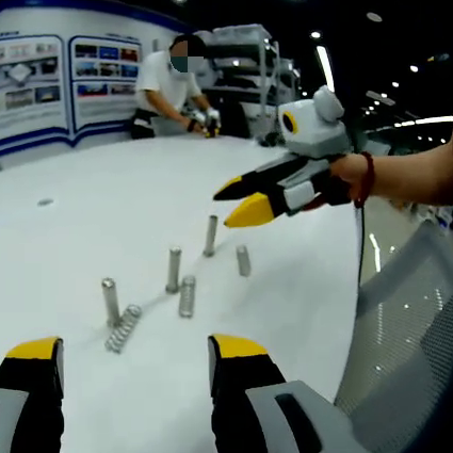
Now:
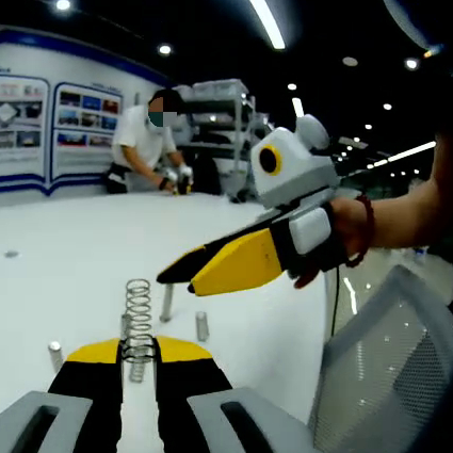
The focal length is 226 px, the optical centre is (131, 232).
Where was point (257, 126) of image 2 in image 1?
[282, 71]
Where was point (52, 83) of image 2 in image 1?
[65, 38]
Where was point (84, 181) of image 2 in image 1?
[109, 129]
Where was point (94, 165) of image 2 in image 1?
[118, 113]
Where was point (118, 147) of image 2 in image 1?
[142, 92]
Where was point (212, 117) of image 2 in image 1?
[235, 62]
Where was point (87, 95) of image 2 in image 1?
[104, 45]
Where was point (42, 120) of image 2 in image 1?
[59, 75]
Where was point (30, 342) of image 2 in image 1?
[74, 284]
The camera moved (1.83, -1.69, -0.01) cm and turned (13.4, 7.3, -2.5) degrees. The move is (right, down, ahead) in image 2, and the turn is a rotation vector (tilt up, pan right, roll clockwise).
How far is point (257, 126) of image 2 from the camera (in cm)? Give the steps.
Match in image 1: (282, 71)
Lens distortion: too large to triangulate
Estimated depth ≈ 286.7 cm
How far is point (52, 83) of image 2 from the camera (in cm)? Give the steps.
Match in image 1: (65, 38)
Lens distortion: too large to triangulate
Estimated depth ≈ 191.8 cm
